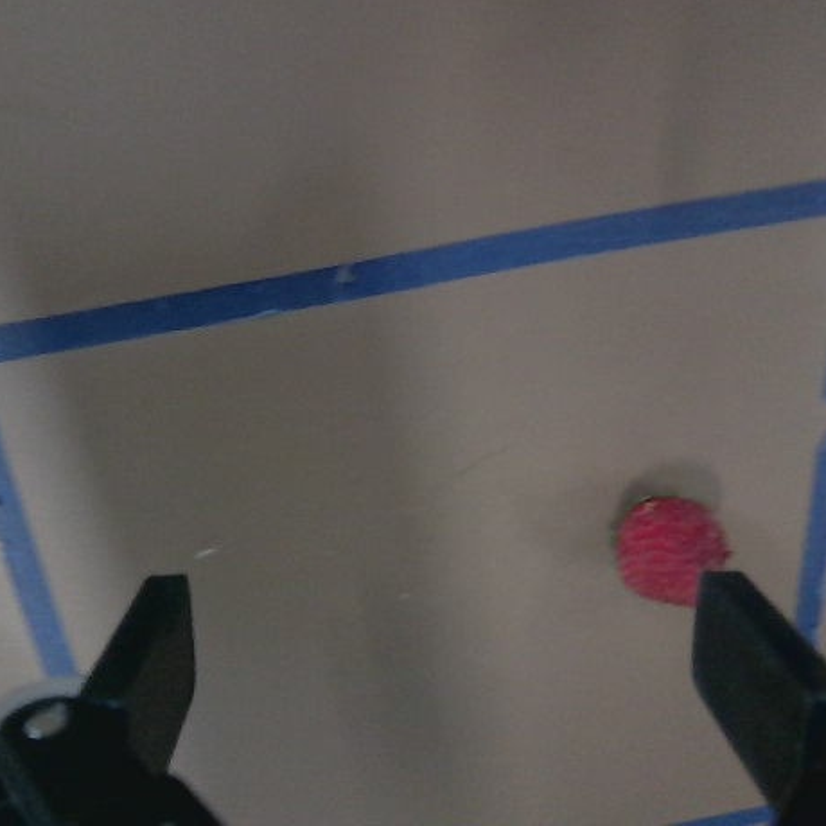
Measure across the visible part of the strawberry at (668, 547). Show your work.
Physical size ~ 3.1 cm
Endpoints: (638, 594), (699, 502)
Size in pixels = sqrt((699 - 638)**2 + (594 - 502)**2) = 110 px
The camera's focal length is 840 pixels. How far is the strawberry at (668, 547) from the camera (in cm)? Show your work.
Depth = focal length * physical size / size in pixels = 840 * 3.1 / 110 = 23.7 cm
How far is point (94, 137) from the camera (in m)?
0.193
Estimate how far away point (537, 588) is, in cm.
26.0
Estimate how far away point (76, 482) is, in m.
0.228
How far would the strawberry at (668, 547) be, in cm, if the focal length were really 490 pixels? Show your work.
Depth = focal length * physical size / size in pixels = 490 * 3.1 / 110 = 13.8 cm
